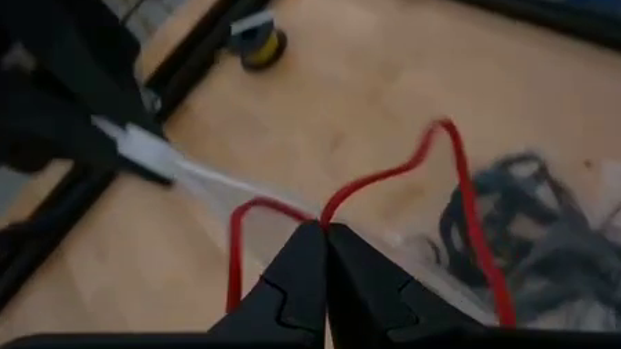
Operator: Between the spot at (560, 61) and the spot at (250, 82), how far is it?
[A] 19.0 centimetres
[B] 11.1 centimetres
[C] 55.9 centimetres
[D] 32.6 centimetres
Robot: [D]
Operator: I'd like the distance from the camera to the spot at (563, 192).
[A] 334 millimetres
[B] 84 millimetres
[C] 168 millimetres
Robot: [A]
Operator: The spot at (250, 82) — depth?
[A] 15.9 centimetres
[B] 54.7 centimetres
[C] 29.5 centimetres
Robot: [B]
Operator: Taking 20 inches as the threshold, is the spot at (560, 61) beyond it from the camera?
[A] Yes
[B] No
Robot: [B]
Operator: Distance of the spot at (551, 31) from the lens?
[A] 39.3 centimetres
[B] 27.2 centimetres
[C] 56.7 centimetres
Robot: [A]
